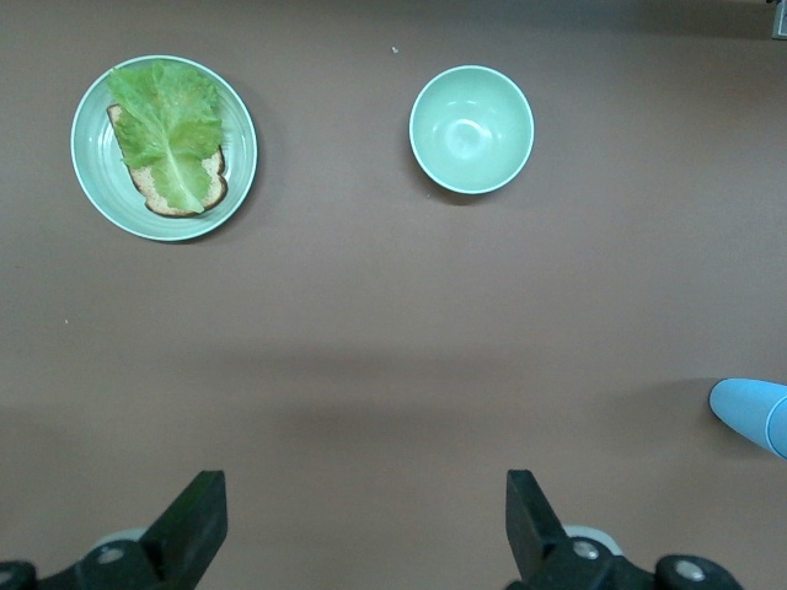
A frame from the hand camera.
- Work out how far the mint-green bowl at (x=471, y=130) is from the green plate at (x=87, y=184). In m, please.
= 0.432
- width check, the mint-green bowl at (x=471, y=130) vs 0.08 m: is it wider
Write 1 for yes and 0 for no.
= 1
